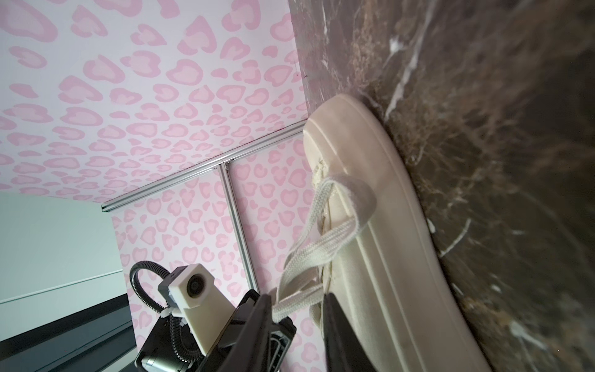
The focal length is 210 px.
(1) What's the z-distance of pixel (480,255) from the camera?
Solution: 8.5 centimetres.
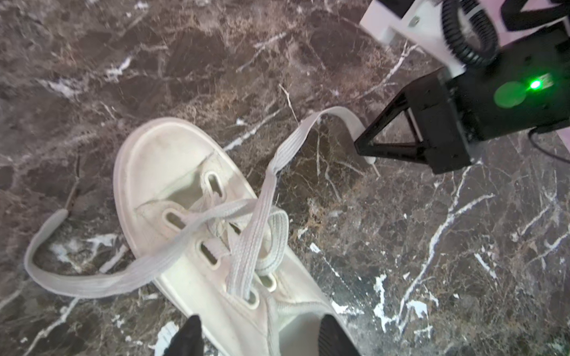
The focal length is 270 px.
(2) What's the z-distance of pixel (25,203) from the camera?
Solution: 18.4 centimetres.
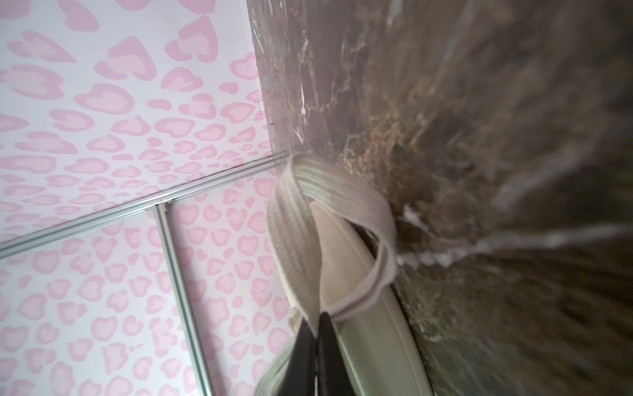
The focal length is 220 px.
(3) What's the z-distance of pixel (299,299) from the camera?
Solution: 8.1 centimetres.
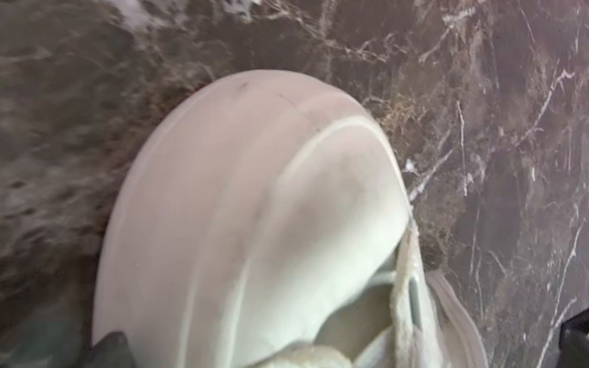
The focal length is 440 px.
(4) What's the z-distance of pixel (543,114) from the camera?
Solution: 37.6 centimetres.
